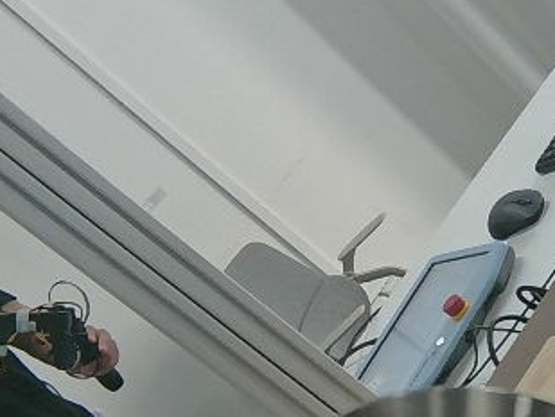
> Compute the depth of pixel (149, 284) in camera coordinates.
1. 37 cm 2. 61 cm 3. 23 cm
2.
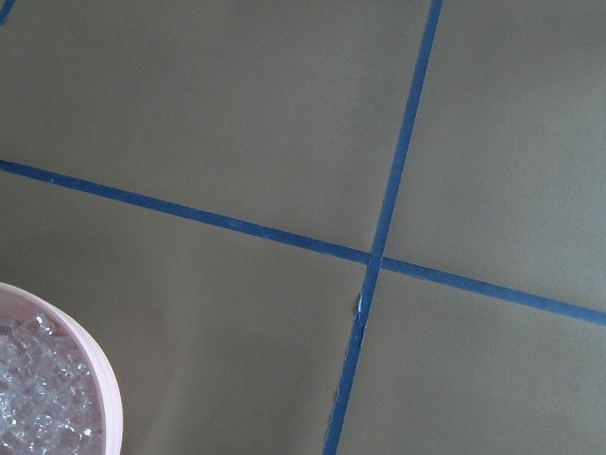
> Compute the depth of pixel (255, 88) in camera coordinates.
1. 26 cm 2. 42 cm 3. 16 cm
2.
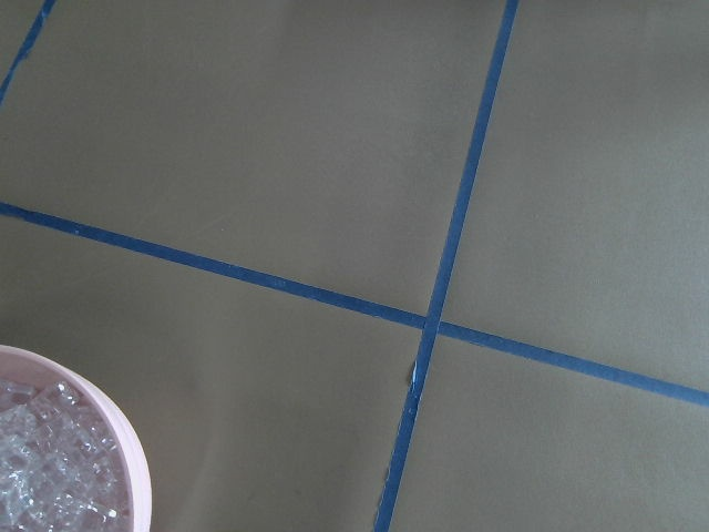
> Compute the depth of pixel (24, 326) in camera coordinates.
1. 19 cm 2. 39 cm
2.
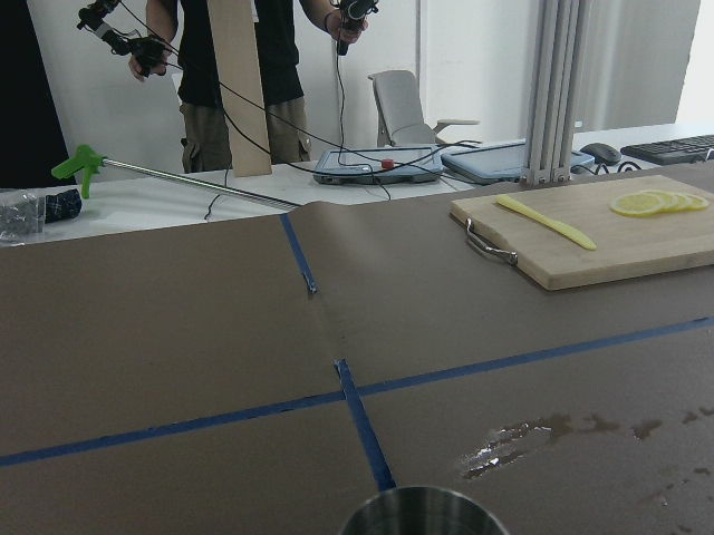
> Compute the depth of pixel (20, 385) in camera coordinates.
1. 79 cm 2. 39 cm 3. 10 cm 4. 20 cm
2.
